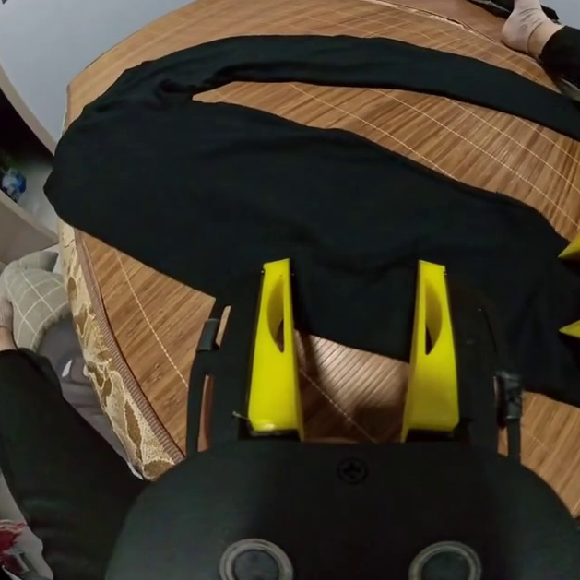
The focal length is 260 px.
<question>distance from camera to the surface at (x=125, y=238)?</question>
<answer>Somewhere near 10.8 in.</answer>
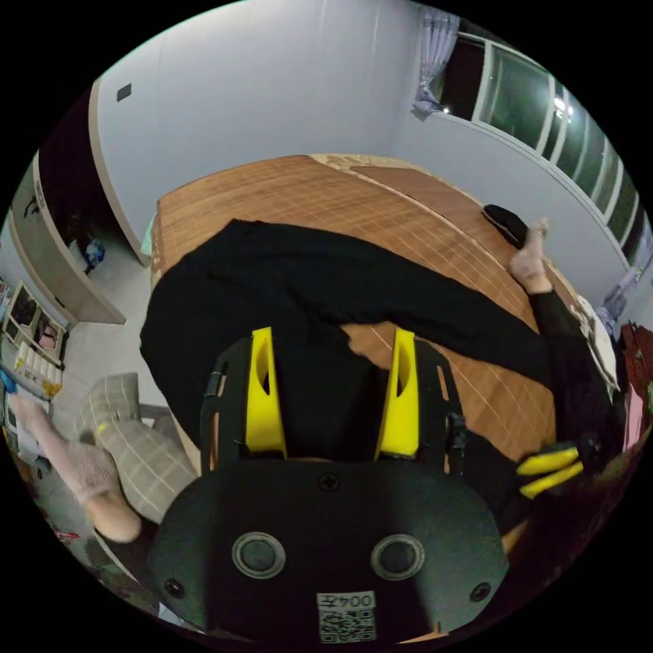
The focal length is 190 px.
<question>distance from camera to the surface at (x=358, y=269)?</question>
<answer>Somewhere near 15.4 in.</answer>
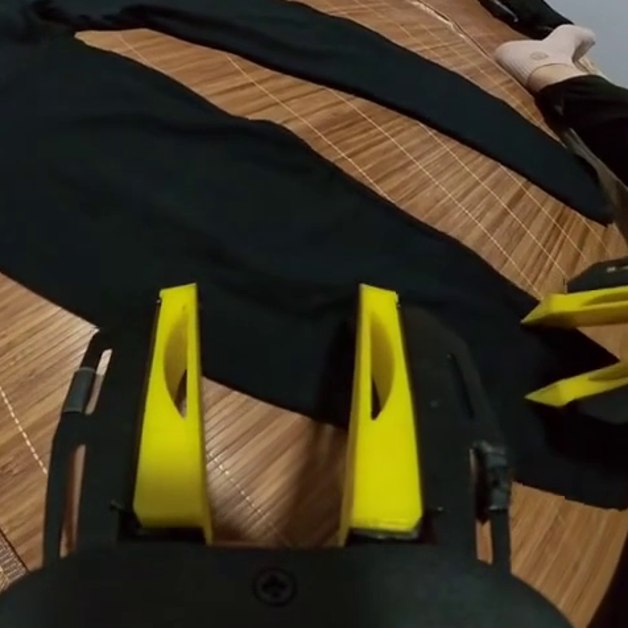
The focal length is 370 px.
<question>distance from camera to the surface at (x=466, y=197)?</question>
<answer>Somewhere near 14.4 in.</answer>
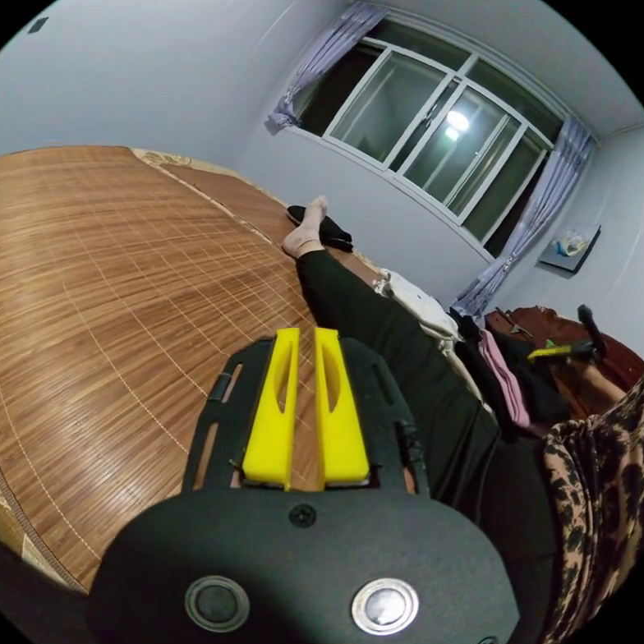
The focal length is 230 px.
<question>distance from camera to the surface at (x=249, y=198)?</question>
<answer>Somewhere near 49.4 in.</answer>
